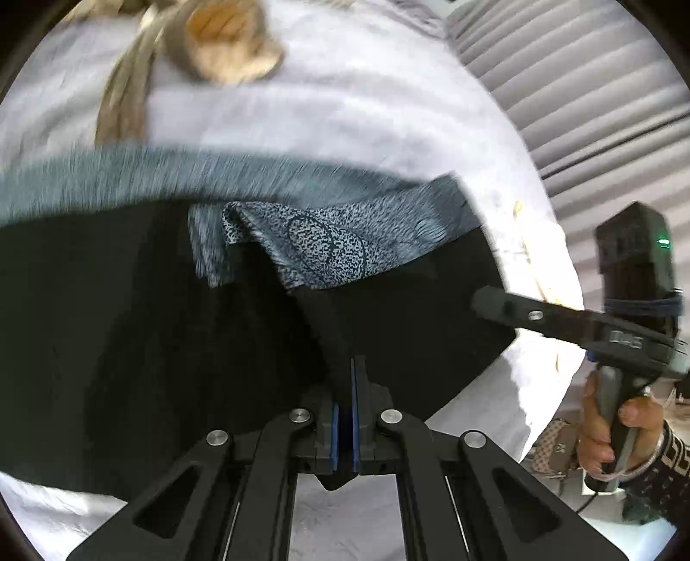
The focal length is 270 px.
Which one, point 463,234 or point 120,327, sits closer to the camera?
point 120,327

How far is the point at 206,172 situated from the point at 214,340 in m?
0.107

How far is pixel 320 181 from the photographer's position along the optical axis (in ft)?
0.598

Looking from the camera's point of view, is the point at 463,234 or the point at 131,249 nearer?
the point at 131,249

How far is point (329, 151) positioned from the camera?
199mm

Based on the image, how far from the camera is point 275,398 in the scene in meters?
0.130

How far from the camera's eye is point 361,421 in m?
0.075

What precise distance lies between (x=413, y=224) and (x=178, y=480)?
0.688ft

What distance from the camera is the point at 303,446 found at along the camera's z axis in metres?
0.068

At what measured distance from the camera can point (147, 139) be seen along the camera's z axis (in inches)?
4.98

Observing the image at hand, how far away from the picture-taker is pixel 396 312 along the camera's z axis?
0.173m

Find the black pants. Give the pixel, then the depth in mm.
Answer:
(129, 324), 104 mm

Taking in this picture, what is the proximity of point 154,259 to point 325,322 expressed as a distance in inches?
3.96

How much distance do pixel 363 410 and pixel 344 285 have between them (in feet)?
0.300

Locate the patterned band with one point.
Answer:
(327, 250)

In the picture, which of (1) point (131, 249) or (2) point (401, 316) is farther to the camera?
(2) point (401, 316)

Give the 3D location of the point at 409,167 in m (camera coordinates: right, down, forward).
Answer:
(0.066, -0.123, 0.244)

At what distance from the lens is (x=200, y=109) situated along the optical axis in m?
0.148

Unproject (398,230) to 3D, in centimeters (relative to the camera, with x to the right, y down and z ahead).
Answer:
(4.0, -4.4, 19.2)
